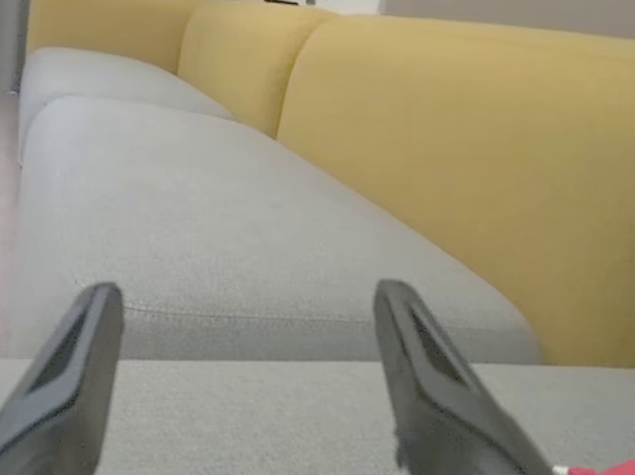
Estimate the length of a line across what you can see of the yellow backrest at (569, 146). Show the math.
Physical size ≈ 41.3 cm
Edge pixels: (541, 341), (585, 36)
Size in the image = √((585 - 541)² + (341 - 36)²) = 308 px
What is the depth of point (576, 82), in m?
0.811
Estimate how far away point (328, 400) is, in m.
0.397
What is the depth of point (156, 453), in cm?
31.0
